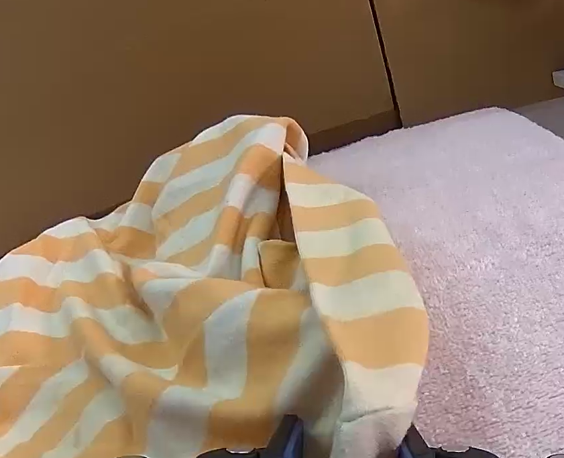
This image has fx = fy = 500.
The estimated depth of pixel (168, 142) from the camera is 47.6 centimeters.
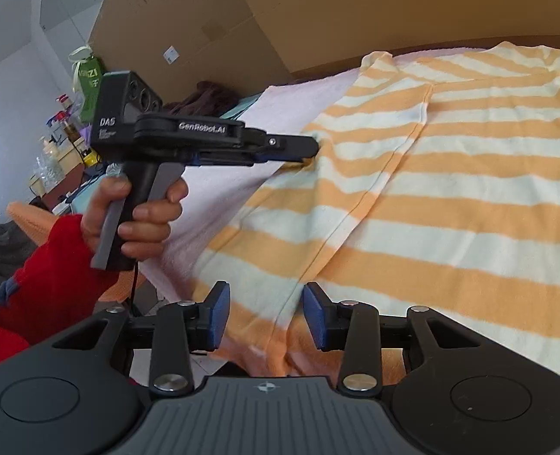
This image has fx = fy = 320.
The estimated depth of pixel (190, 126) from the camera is 22.4 centimeters.
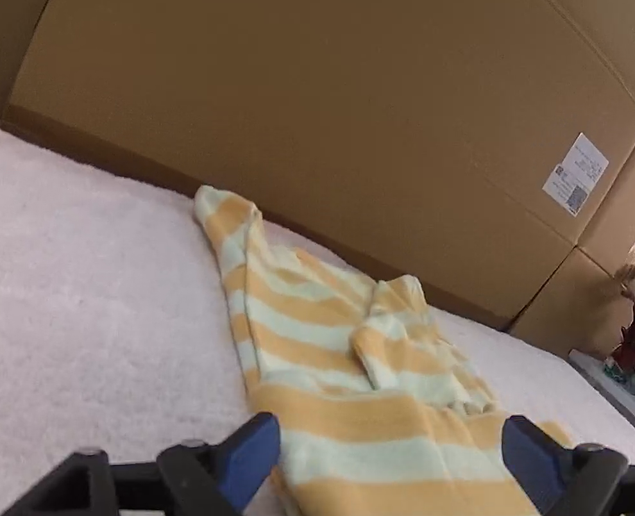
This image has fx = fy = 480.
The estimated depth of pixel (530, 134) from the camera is 49.4 centimeters.
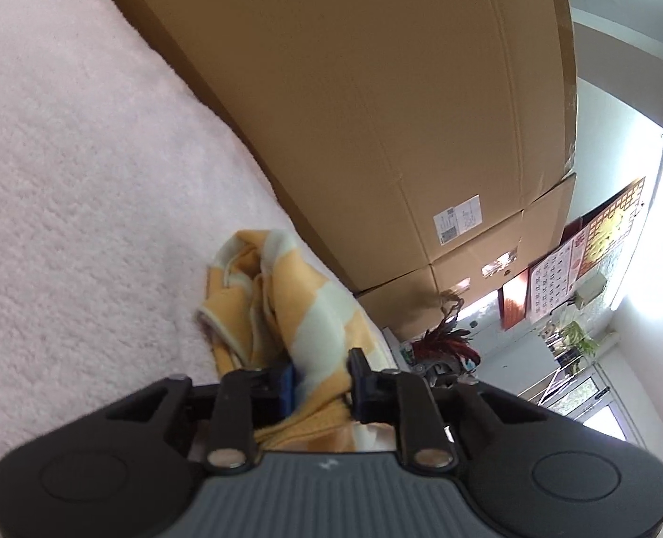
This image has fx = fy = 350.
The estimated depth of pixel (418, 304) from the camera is 75.9 centimeters.
